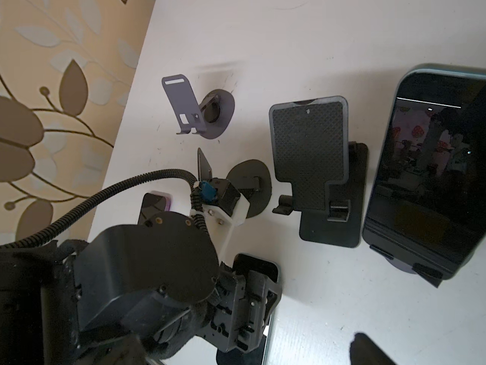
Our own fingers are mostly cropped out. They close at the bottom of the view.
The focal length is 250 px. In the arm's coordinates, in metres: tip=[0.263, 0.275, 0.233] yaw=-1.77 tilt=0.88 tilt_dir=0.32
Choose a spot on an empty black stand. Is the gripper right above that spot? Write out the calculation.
Empty black stand: pixel (311, 158)
Where the gripper would land: (349, 299)
Error right in the image ≈ -0.001 m
Error up in the image ≈ 0.116 m
Image right, in the arm's axes = (cos(yaw), sin(yaw)) = (cos(-1.77), sin(-1.77)) = (-0.198, -0.980)
Image up, in the arm's axes = (-sin(yaw), cos(yaw)) = (0.980, -0.198)
Move = error right × image right + error up × image up = -0.001 × (-0.198, -0.980) + 0.116 × (0.980, -0.198) = (0.114, -0.022) m
New position = tip + move = (0.263, 0.275) + (0.114, -0.022) = (0.377, 0.253) m
Length of the move = √(0.114² + (-0.022)²) = 0.116 m
Lined up (within 0.02 m)? 0.116 ≥ 0.02, so no
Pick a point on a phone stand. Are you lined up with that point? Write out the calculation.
Phone stand: pixel (423, 271)
Where the gripper would land: (349, 299)
Error right in the image ≈ 0.069 m
Error up in the image ≈ 0.027 m
Image right, in the arm's axes = (cos(yaw), sin(yaw)) = (cos(-1.77), sin(-1.77)) = (-0.198, -0.980)
Image up, in the arm's axes = (-sin(yaw), cos(yaw)) = (0.980, -0.198)
Move = error right × image right + error up × image up = 0.069 × (-0.198, -0.980) + 0.027 × (0.980, -0.198) = (0.013, -0.073) m
New position = tip + move = (0.263, 0.275) + (0.013, -0.073) = (0.276, 0.202) m
Length of the move = √(0.013² + (-0.073)²) = 0.074 m
Lined up (within 0.02 m)? 0.074 ≥ 0.02, so no
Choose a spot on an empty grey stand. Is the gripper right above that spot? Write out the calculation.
Empty grey stand: pixel (185, 107)
Where the gripper would land: (349, 299)
Error right in the image ≈ -0.200 m
Error up in the image ≈ 0.259 m
Image right, in the arm's axes = (cos(yaw), sin(yaw)) = (cos(-1.77), sin(-1.77)) = (-0.198, -0.980)
Image up, in the arm's axes = (-sin(yaw), cos(yaw)) = (0.980, -0.198)
Move = error right × image right + error up × image up = -0.200 × (-0.198, -0.980) + 0.259 × (0.980, -0.198) = (0.293, 0.145) m
New position = tip + move = (0.263, 0.275) + (0.293, 0.145) = (0.556, 0.420) m
Length of the move = √(0.293² + 0.145²) = 0.327 m
Lined up (within 0.02 m)? 0.327 ≥ 0.02, so no
